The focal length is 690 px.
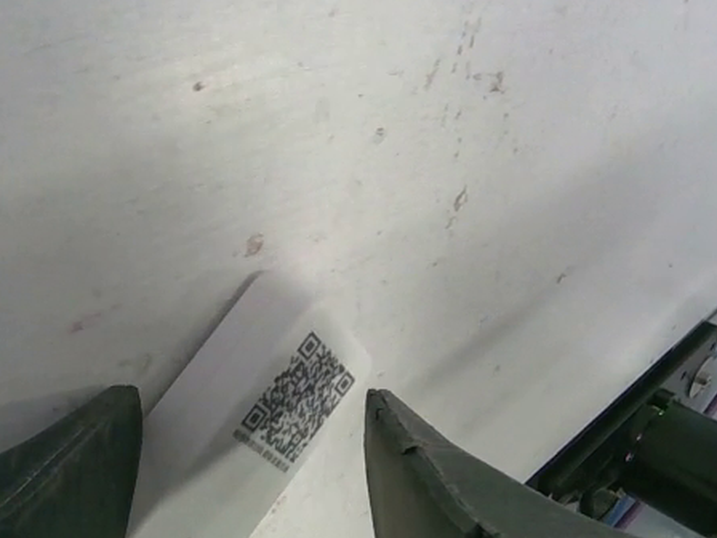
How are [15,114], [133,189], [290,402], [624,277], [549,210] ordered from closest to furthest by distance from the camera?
1. [15,114]
2. [133,189]
3. [290,402]
4. [549,210]
5. [624,277]

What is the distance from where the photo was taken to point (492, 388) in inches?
10.86

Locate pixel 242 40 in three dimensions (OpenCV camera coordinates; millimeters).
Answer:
(-23, -44, 137)

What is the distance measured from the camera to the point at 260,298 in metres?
0.162

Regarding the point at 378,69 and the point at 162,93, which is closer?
the point at 162,93

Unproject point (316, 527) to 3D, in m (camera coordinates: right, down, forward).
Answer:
(-0.014, 0.084, 0.221)

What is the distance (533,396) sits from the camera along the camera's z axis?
31.1 centimetres

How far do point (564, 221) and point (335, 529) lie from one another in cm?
13.8

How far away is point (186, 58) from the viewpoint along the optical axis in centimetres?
12.9

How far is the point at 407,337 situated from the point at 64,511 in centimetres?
14.0

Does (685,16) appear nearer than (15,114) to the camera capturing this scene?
No

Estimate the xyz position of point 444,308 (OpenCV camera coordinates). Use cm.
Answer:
(2.7, 1.3, 22.8)

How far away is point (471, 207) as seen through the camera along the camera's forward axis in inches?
8.57

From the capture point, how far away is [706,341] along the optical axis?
46.2 centimetres

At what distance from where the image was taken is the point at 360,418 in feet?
0.710

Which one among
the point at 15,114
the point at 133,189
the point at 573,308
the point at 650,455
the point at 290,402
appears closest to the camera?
the point at 15,114

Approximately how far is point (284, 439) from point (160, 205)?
0.062 metres

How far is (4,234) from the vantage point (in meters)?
0.113

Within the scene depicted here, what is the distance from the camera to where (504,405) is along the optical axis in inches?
11.50

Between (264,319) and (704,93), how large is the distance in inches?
9.73

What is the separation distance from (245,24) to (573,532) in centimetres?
10.7
